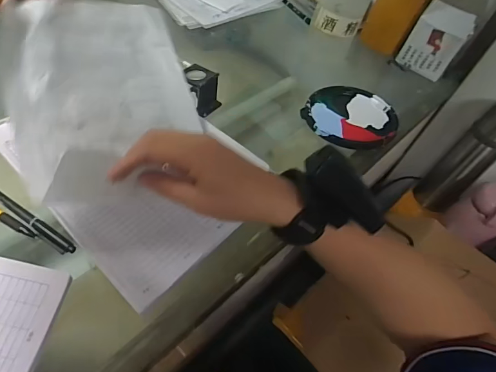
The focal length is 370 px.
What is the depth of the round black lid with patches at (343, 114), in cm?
52.6
